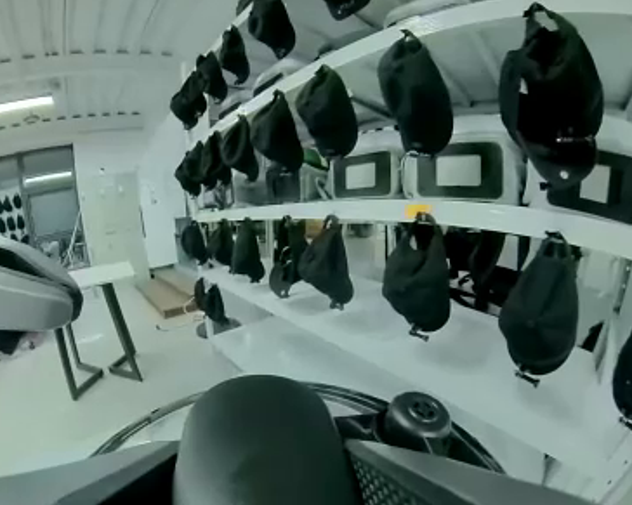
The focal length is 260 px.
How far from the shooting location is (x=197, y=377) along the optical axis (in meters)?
1.443

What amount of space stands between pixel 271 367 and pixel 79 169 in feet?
14.073

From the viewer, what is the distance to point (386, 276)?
616 millimetres

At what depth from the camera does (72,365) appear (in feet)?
4.385

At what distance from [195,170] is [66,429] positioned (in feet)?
5.420

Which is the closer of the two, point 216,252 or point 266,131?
point 266,131

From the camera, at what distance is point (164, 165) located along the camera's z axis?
4035 millimetres

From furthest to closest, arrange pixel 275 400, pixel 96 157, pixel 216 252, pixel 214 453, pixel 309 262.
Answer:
1. pixel 96 157
2. pixel 216 252
3. pixel 309 262
4. pixel 275 400
5. pixel 214 453

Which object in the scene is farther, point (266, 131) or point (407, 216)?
point (266, 131)

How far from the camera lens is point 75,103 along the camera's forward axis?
278.8cm

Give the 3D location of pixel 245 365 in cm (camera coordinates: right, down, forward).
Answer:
(-39.9, 65.0, 138.1)

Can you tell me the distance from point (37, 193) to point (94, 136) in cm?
128.6

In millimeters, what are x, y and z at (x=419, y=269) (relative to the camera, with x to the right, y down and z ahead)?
(216, 31, 550)

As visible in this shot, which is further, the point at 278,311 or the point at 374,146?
the point at 278,311

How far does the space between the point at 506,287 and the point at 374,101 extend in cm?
106.9

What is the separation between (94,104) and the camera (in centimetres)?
301.6

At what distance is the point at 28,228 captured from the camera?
8.731ft

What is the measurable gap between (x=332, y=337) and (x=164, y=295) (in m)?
2.697

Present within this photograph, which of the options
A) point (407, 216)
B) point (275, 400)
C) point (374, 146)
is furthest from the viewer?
point (374, 146)

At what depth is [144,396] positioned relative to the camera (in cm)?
120.1

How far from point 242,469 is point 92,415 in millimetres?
1741

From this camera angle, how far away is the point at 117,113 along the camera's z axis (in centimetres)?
345.3

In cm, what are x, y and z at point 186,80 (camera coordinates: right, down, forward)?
(-65.6, -99.1, 127.8)
